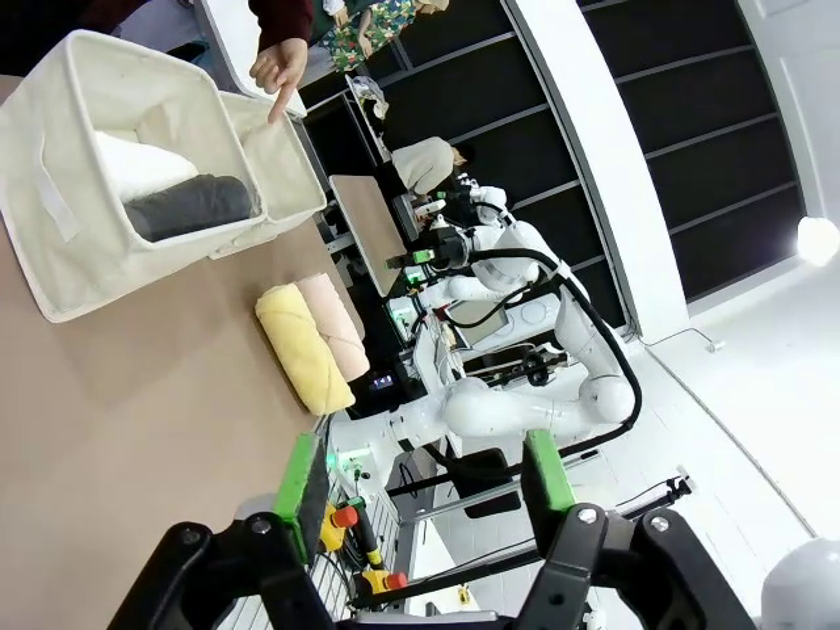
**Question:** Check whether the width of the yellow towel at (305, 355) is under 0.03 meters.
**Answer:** no

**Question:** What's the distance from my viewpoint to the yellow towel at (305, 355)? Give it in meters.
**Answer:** 0.713

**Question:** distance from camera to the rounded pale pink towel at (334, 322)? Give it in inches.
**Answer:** 34.3

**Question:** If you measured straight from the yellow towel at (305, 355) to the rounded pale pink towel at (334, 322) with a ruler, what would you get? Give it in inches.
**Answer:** 6.6

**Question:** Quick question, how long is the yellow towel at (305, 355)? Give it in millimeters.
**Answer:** 213

